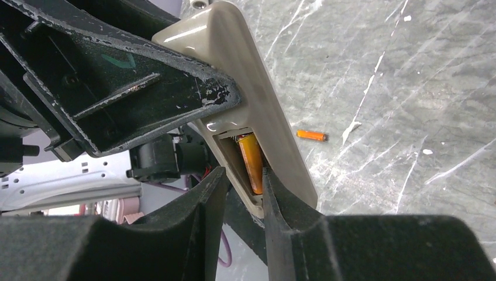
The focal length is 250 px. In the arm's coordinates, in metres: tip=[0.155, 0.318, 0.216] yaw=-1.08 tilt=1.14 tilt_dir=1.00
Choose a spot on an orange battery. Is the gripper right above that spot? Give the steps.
Orange battery: pixel (314, 136)
Where the gripper would land: (379, 161)
Error right in the image ≈ -0.080 m
Error up in the image ≈ 0.033 m
Image right, in the arm's axes = (cos(yaw), sin(yaw)) = (cos(-1.08), sin(-1.08)) = (0.471, -0.882)
Image up, in the arm's axes = (-sin(yaw), cos(yaw)) = (0.882, 0.471)
Move = error right × image right + error up × image up = -0.080 × (0.471, -0.882) + 0.033 × (0.882, 0.471) = (-0.009, 0.086) m
New position = tip + move = (0.155, 0.318) + (-0.009, 0.086) = (0.146, 0.404) m
Length of the move = √((-0.009)² + 0.086²) = 0.086 m
Lined up (within 0.02 m)? 0.086 ≥ 0.02, so no
